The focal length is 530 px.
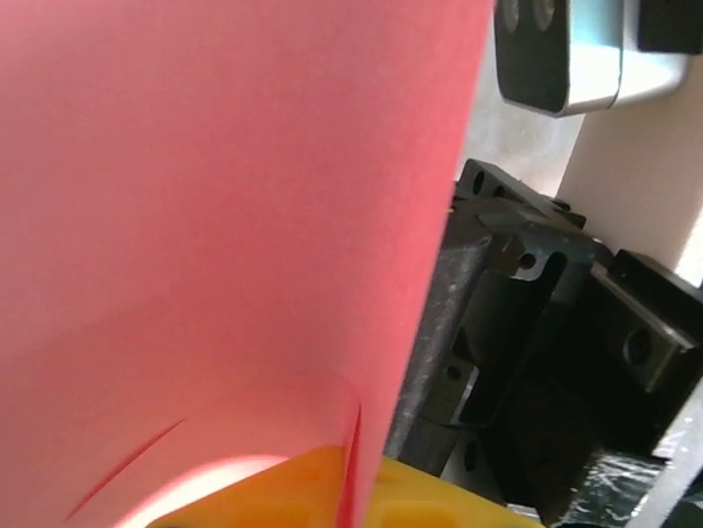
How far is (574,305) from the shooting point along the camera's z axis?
0.092 meters

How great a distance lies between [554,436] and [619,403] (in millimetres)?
12

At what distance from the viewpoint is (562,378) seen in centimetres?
9.1

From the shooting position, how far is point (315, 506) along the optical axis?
6.9 centimetres

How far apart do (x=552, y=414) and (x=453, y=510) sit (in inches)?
1.10

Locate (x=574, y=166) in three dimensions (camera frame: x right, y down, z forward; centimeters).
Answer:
(5.0, -2.2, 11.9)

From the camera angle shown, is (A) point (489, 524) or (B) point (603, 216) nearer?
(A) point (489, 524)

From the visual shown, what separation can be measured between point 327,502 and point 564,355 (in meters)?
0.049

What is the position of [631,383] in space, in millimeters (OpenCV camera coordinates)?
(42, 18, 79)

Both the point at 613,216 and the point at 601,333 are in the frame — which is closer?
the point at 601,333

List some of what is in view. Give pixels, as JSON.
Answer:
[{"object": "paper plane", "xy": [190, 226]}]

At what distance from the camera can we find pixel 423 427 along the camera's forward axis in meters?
0.101

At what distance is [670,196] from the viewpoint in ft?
0.304

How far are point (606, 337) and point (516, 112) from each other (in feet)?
0.557

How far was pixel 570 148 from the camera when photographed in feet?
0.934

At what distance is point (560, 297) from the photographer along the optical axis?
90 millimetres

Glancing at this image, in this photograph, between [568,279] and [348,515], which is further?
[568,279]

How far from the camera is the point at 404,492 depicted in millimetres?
73
